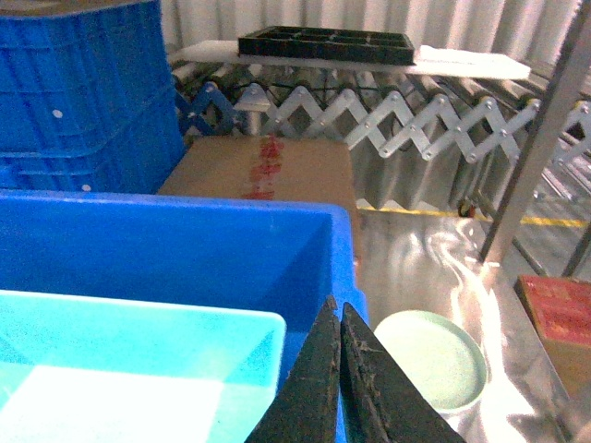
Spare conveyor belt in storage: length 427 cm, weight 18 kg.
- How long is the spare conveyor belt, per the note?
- 427 cm
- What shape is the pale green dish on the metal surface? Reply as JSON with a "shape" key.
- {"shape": "round"}
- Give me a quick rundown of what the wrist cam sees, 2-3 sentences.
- A large blue box-like container with a pale turquoise piece fills the lower left, and a pale green round dish sits on a shiny metal surface to its right. Behind them are a flat brown item with a red mark, a blue textured block and a metal framework with a black slab on top. A dark pointed gripper tip pokes in from the bottom edge.
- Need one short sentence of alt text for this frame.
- A dark gripper tip in front of a blue container and a small dish on a shiny metal surface.
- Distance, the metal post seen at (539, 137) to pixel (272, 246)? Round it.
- 58 cm
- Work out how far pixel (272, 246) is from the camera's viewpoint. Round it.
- 38 cm
